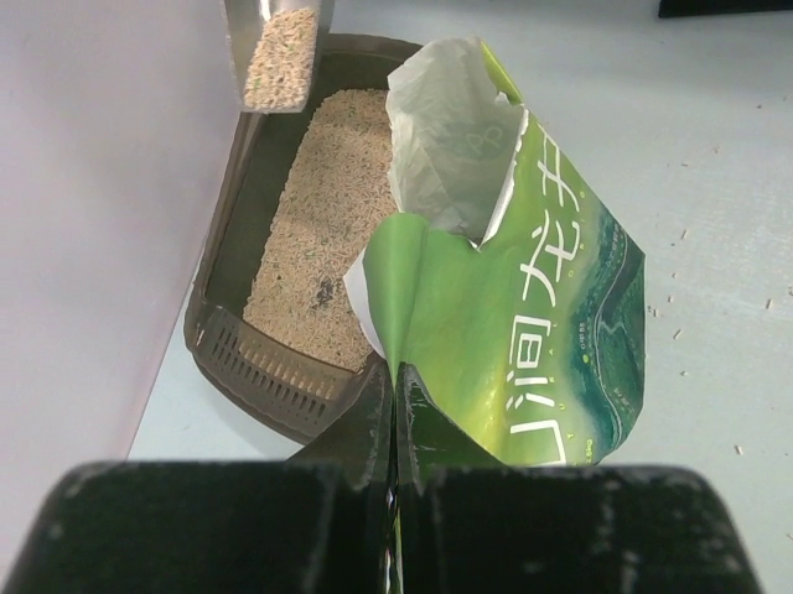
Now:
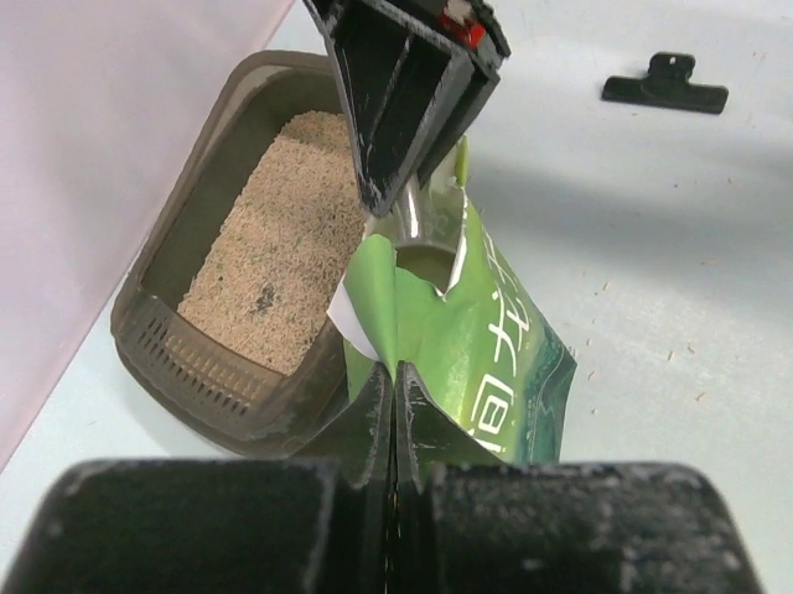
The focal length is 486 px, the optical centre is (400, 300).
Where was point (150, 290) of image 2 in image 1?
[215, 301]
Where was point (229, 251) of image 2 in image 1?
[283, 249]
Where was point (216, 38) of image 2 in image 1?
hidden
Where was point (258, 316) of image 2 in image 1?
[320, 310]
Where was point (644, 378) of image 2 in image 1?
[741, 330]
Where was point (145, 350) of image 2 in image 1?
[220, 361]
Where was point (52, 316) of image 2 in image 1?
[134, 334]
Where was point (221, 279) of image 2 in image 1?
[279, 278]
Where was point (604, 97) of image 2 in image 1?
[661, 15]
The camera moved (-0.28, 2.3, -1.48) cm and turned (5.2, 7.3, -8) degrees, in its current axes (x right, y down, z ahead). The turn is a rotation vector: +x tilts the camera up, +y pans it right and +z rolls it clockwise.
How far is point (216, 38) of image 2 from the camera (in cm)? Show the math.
Match in image 1: hidden, so can't triangulate
Estimated depth ≈ 57.9 cm
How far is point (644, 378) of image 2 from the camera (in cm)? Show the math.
Match in image 1: (741, 330)
Lens distortion: small
Corrected for the turn = (741, 330) rotated by (-5.2, -7.3, 8) degrees = (650, 411)
Disparity in y = 411 - 378 = 33 px
Pixels from centre = 411 - 300 = 111 px
Depth = (focal length · move down - pixels from centre · move ahead) / disparity = (486 · 2.3 - 111 · (-1.48)) / 33 = (1117.8 - (-164.28)) / 33 = 1282.08 / 33 = 38.9 cm
